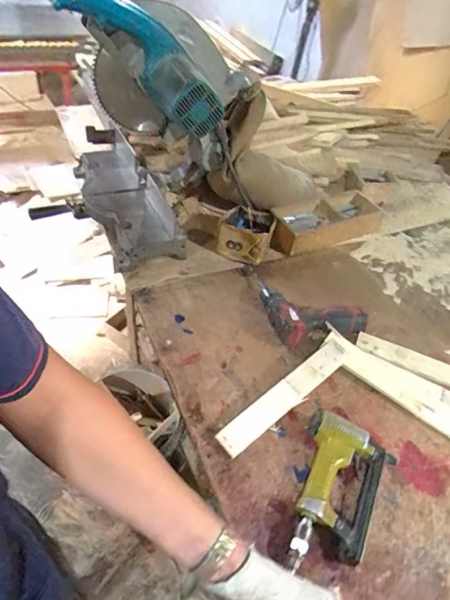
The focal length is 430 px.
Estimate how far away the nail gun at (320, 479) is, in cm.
62.2
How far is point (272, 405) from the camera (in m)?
0.725
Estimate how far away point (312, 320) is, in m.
0.837
